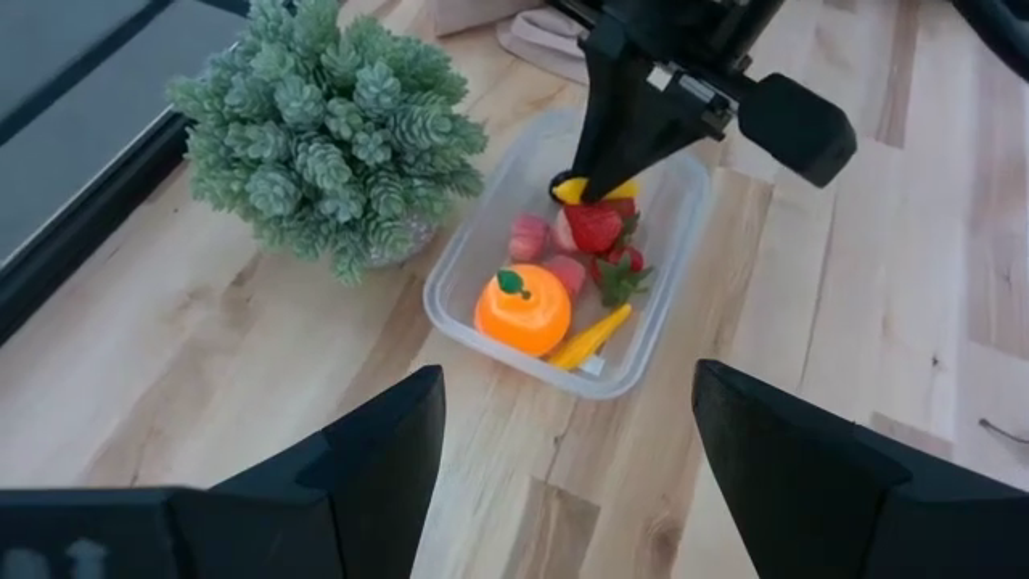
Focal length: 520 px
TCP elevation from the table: 194 mm
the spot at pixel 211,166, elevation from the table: 102 mm
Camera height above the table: 300 mm
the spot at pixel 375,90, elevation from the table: 135 mm
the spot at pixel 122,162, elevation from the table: 18 mm
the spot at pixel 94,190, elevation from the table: 18 mm
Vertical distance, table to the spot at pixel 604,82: 117 mm
